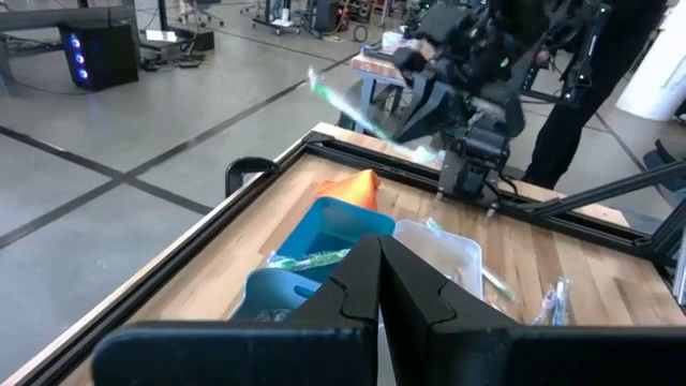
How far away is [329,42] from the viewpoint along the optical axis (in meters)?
5.658

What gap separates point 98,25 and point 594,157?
4.602 m

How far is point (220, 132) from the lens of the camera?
265.6cm

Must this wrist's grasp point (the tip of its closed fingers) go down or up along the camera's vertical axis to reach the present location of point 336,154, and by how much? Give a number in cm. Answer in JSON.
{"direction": "up", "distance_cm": 11.0}

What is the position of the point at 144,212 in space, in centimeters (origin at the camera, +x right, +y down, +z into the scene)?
(-104.1, 8.8, 178.7)

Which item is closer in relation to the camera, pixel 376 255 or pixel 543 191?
pixel 376 255

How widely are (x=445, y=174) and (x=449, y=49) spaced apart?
43.3 centimetres

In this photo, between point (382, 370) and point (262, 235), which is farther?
point (262, 235)

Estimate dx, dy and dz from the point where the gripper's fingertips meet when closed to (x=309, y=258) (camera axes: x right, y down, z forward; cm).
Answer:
(-5.7, 6.4, 34.9)

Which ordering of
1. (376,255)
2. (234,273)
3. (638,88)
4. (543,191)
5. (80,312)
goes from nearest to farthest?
(376,255)
(234,273)
(543,191)
(80,312)
(638,88)

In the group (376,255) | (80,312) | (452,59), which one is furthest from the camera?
(80,312)

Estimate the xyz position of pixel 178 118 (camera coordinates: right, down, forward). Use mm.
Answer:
(-1318, -612, 2733)

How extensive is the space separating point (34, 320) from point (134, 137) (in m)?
1.462

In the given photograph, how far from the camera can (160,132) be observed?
2509 mm

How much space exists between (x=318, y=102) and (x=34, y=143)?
220.9 cm

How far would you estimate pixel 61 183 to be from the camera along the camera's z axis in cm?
186.6

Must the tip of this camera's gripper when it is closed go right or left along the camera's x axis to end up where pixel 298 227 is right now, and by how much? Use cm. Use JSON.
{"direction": "left", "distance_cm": 7.5}

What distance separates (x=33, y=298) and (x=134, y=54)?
8.372 ft

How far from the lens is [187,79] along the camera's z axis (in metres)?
3.430

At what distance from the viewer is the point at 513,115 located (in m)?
0.330

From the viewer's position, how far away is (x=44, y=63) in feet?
10.133

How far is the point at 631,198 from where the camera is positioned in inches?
108.62

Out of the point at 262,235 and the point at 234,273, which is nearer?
the point at 234,273

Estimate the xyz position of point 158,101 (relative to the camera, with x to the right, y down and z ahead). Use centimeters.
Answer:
(-158.9, -80.3, 292.9)

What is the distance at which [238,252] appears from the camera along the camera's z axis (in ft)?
1.675

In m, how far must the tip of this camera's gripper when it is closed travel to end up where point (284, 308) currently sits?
0.330

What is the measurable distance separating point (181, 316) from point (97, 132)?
8.322ft
